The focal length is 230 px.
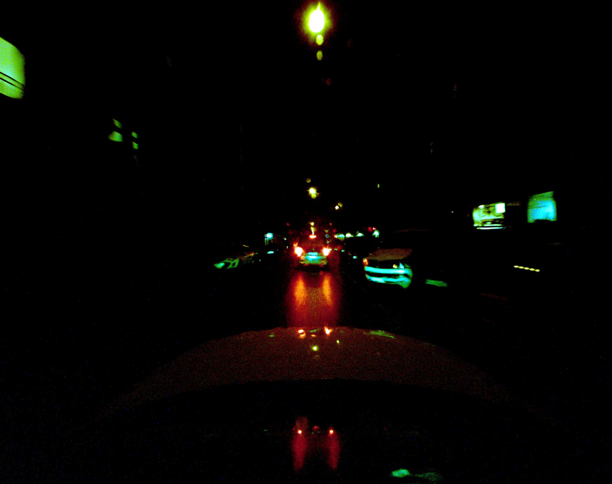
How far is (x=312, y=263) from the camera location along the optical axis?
13.1 metres

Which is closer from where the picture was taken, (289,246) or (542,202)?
(542,202)

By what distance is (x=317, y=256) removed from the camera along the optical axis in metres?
13.1

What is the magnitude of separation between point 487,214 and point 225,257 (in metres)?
18.3

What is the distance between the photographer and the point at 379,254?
7.36 m

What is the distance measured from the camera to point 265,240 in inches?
1500

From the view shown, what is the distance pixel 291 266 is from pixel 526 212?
1380cm

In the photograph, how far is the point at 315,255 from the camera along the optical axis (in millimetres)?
13097

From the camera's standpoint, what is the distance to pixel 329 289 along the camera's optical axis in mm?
7322

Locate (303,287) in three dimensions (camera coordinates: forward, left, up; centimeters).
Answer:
(795, 22, -160)

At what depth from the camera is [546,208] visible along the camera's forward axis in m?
12.7

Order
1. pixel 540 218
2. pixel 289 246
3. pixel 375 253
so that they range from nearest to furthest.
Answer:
pixel 375 253, pixel 540 218, pixel 289 246

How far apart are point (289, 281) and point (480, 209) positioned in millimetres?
15915

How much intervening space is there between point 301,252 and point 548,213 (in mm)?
13920

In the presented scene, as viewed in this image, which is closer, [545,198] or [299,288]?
[299,288]

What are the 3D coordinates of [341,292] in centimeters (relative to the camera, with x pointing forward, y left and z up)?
(685, -92, -153)

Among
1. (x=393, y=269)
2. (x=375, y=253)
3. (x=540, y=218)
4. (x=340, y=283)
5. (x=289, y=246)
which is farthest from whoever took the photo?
(x=289, y=246)

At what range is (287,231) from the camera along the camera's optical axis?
72.4 meters

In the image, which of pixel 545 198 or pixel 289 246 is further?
pixel 289 246

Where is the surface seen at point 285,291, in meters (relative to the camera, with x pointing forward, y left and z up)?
(7.49, 0.82, -1.62)

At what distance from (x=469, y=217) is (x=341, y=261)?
1017 centimetres

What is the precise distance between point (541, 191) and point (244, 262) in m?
16.4

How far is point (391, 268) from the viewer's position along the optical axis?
672cm
